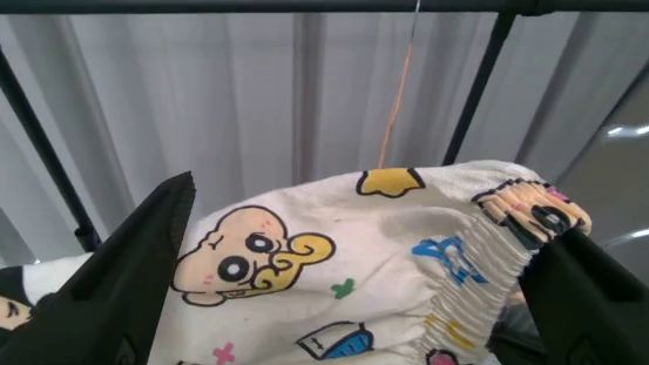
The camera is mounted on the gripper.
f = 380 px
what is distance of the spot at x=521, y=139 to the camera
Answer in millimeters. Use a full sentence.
The spot at x=521, y=139 has a depth from the camera of 1403 mm.

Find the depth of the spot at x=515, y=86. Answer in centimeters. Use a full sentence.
The camera sees the spot at x=515, y=86 at a depth of 122.1 cm.

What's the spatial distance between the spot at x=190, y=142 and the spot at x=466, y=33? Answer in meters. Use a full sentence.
A string stretched from the spot at x=190, y=142 to the spot at x=466, y=33 would measure 0.827 m.

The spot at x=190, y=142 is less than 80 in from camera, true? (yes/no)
yes

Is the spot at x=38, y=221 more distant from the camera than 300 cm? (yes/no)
no

